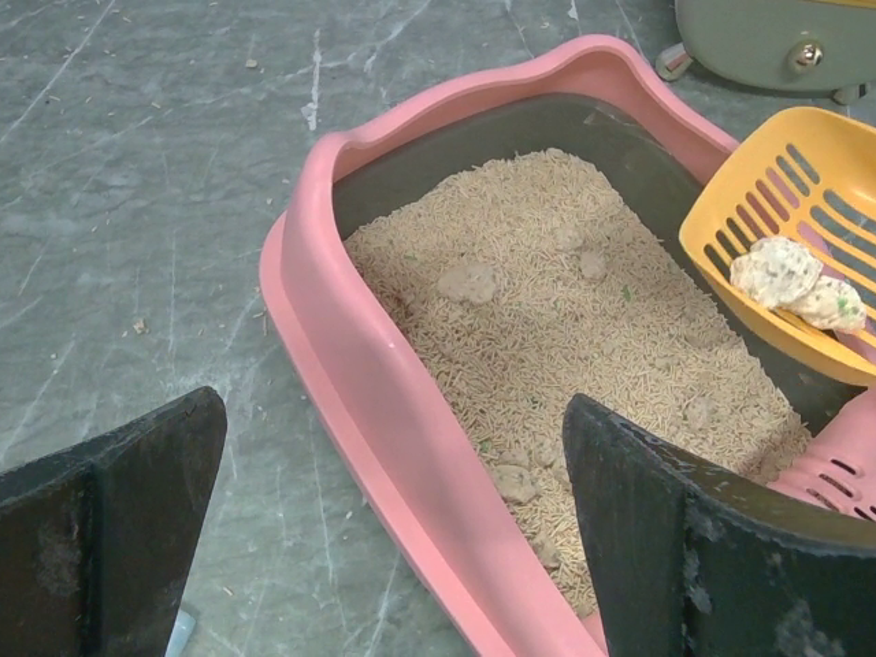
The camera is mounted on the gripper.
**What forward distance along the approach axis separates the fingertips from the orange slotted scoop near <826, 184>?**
About 13.2 cm.

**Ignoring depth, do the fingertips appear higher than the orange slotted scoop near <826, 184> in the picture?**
No.

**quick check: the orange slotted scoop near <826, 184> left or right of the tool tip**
Right.

